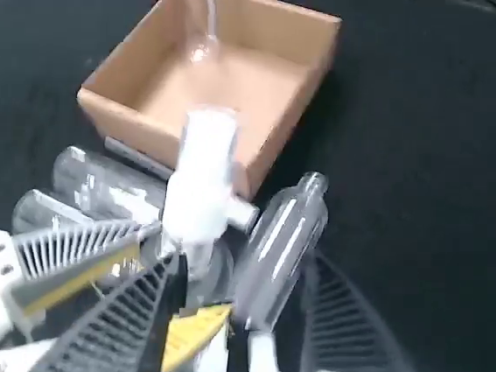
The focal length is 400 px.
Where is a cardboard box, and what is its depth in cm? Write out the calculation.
Pixel: (276, 52)
Edge pixels: (129, 34), (300, 114)
Span in pixels = √((300 − 129)² + (114 − 34)²) = 189 px
Physical span ≈ 14.7 cm
Distance = focal length × physical span / span in pixels = 400 × 14.7 / 189 = 31.1 cm
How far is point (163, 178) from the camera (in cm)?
29.8
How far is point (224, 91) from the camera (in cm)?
33.4
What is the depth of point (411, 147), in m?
0.293
